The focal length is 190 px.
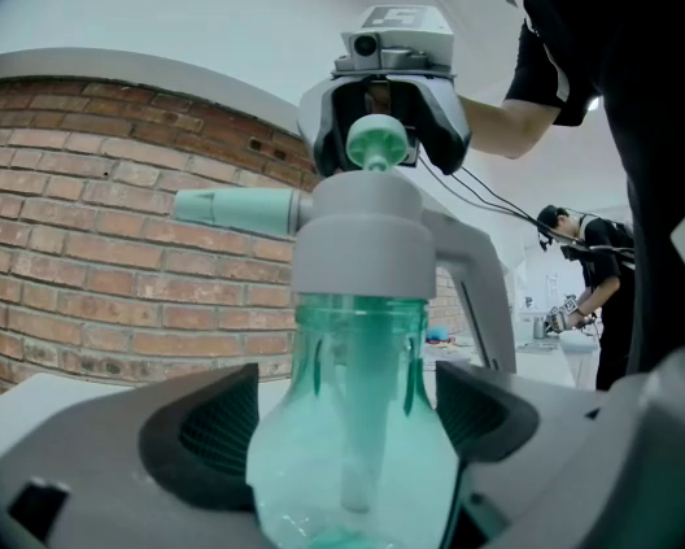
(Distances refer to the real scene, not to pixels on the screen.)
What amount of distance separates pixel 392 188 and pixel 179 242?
0.47m

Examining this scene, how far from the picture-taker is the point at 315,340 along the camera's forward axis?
63 millimetres

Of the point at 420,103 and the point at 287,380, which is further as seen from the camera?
the point at 287,380

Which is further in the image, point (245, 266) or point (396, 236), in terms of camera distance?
point (245, 266)

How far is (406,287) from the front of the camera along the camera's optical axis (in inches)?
2.37

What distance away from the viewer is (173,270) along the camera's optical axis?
13.64 inches

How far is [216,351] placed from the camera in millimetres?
384

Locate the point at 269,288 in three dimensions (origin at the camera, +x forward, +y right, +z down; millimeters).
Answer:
(476, -183, 36)

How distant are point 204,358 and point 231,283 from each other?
0.18m

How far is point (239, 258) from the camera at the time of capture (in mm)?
437

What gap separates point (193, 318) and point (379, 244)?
0.46m

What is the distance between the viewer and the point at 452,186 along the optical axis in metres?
0.94

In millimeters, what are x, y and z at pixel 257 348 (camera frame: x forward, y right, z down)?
(441, -206, 179)

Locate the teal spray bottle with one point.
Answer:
[356, 469]

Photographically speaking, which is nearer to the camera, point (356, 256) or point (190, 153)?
point (356, 256)

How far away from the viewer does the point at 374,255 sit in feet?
0.20

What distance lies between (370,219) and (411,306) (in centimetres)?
3.2

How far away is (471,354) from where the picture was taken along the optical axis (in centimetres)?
63.0
